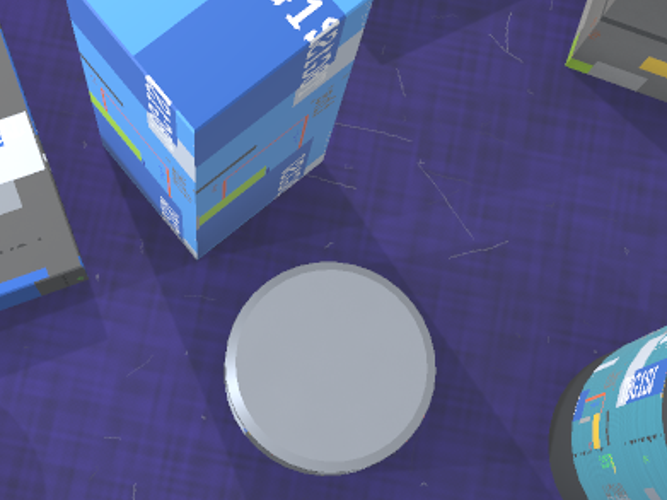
distance the can located at (330, 369) to the spot at (277, 480)	5.8cm.
nearer item, the can located at (330, 369) vs the box located at (215, 45)	The box.
3D distance between the spot at (185, 471) and the box located at (215, 45)	23.2cm.
estimated depth of the spot at (9, 87)	59.9cm.
